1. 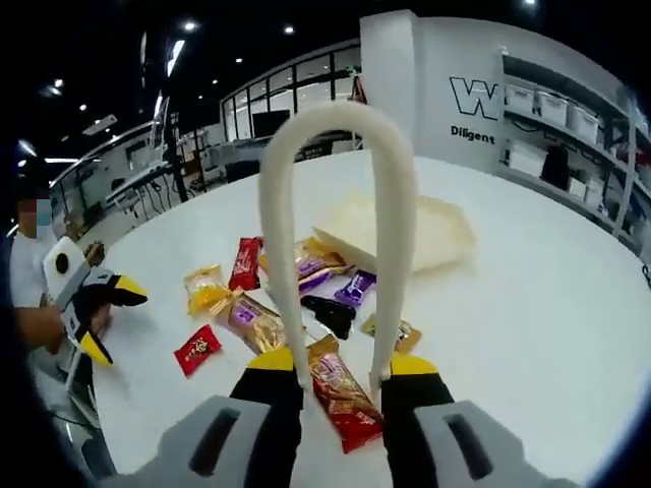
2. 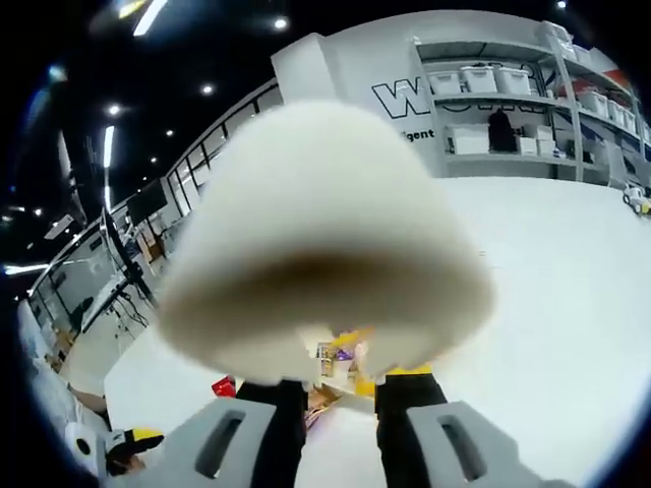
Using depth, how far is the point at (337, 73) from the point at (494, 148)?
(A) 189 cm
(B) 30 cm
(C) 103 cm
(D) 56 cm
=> A
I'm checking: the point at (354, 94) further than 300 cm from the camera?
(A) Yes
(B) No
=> B
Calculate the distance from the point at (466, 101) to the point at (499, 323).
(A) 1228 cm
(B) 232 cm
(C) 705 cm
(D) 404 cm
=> B
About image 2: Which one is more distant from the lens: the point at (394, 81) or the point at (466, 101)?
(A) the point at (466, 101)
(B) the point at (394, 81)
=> B
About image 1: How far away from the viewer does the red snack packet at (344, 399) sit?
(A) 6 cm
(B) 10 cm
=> B
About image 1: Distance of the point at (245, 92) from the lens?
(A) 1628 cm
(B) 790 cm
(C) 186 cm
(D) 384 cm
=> D
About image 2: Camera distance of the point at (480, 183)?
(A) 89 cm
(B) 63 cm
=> B
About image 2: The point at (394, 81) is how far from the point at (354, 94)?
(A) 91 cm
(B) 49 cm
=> B
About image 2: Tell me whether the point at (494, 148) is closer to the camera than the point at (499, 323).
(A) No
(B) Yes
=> A
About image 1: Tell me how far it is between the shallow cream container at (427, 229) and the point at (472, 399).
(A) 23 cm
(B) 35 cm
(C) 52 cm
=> A
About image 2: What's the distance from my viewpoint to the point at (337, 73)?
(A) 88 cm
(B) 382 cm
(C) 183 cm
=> C
